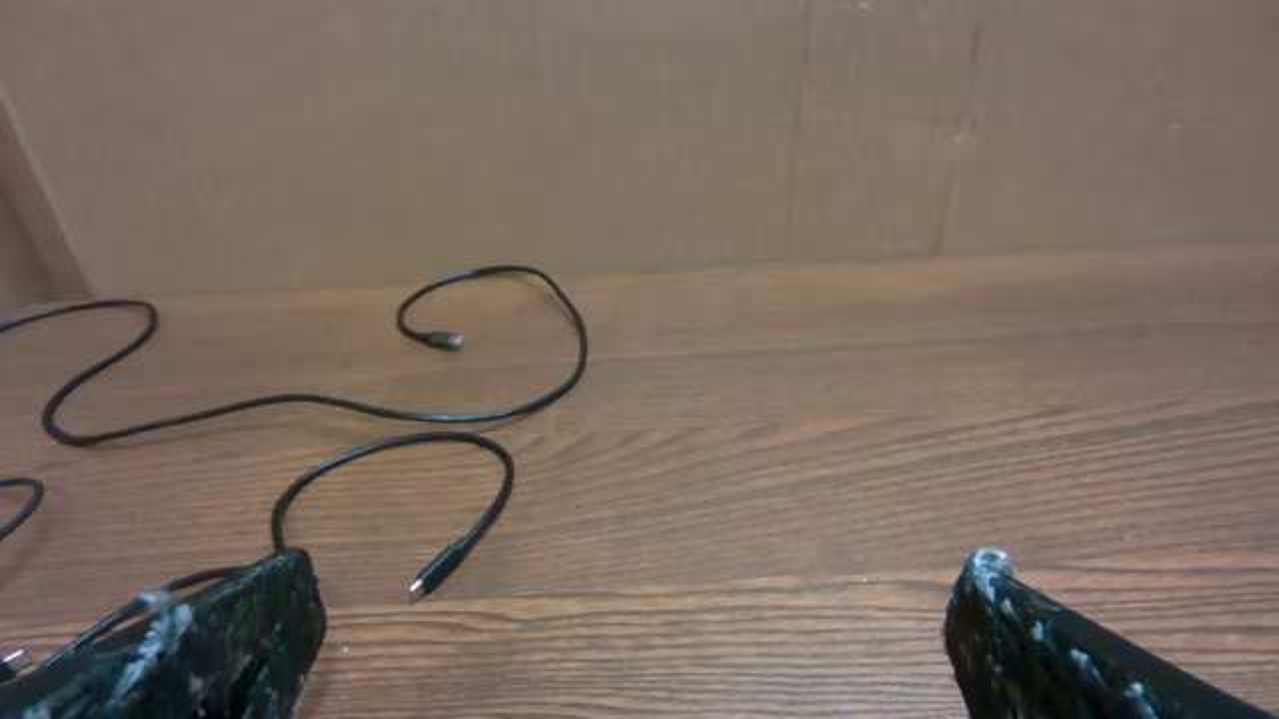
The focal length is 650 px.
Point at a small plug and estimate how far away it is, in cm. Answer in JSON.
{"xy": [446, 562], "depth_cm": 31.0}
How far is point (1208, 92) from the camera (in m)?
0.57
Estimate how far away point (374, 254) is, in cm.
60.5
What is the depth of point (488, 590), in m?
0.30
